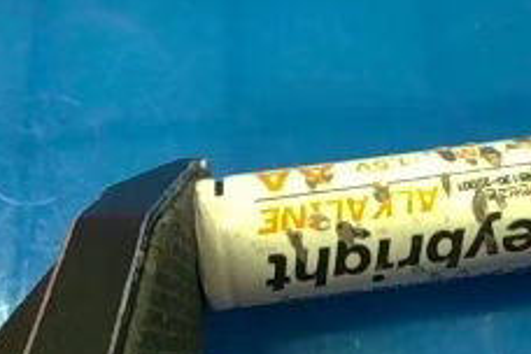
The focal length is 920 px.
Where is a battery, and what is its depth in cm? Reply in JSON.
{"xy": [427, 215], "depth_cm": 9.5}
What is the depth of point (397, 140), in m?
0.11
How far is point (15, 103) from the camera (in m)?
0.12
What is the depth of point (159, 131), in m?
0.11
